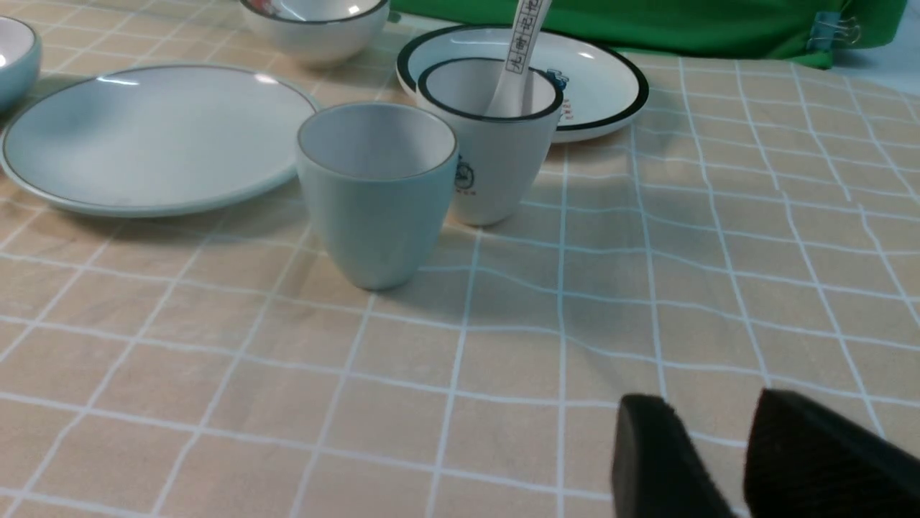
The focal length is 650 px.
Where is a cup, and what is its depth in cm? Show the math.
Pixel: (375, 146)
Edges: (376, 103), (376, 289)
Size in the image = 289 - 103 = 186 px
True size ≈ 9.3 cm
Depth = focal length × true size / size in the image = 650 × 9.3 / 186 = 32.5 cm
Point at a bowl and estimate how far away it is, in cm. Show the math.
Pixel: (320, 31)
Edges: (256, 34), (377, 34)
Size in the image = 377 - 256 = 121 px
True size ≈ 8.9 cm
Depth = focal length × true size / size in the image = 650 × 8.9 / 121 = 47.8 cm
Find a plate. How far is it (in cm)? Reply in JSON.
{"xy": [158, 141], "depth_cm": 40.9}
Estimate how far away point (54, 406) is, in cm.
26.3
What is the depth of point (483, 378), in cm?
29.3
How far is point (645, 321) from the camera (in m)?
0.330
